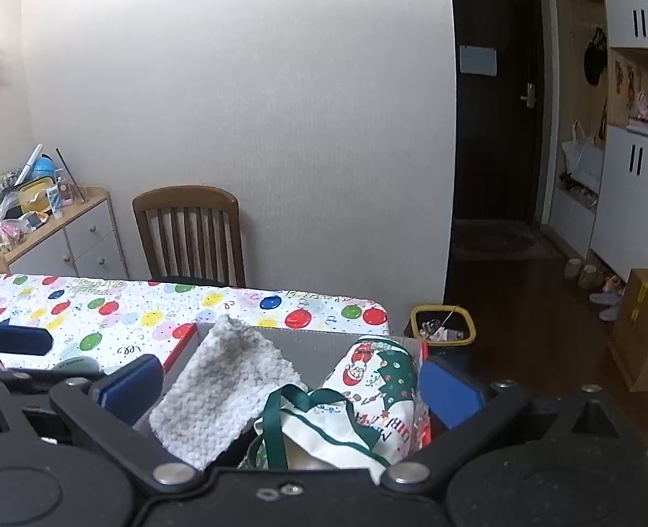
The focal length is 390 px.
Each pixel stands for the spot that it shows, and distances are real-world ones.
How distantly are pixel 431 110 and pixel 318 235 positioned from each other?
0.583 m

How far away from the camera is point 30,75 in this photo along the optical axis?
3.797 feet

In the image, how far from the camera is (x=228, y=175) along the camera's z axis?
52.37 inches

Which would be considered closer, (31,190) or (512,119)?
(31,190)

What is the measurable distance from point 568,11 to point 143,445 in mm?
3239

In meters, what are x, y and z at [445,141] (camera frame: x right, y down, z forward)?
(0.405, -0.401, 1.230)

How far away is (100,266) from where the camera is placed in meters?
1.330

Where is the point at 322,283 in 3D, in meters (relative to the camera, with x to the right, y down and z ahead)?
(-0.005, 0.076, 1.493)

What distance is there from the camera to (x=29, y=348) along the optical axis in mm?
198

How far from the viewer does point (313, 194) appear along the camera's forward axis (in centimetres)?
134.5

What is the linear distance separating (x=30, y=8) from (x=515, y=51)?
2.958 m

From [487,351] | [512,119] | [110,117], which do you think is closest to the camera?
[110,117]

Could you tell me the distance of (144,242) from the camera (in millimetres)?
1414

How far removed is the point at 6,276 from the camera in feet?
2.672

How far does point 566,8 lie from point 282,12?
2344mm

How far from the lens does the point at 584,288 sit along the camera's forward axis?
6.635ft

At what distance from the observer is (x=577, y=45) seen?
6.942 ft

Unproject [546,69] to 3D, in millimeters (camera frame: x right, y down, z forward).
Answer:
(1668, -1415, 2348)

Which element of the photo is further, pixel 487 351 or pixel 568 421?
pixel 487 351

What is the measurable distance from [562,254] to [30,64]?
3235 mm

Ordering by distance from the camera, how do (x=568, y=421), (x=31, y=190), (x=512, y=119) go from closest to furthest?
(x=568, y=421) → (x=31, y=190) → (x=512, y=119)

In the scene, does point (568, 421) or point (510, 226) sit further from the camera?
point (510, 226)

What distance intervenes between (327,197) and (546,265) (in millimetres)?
1768
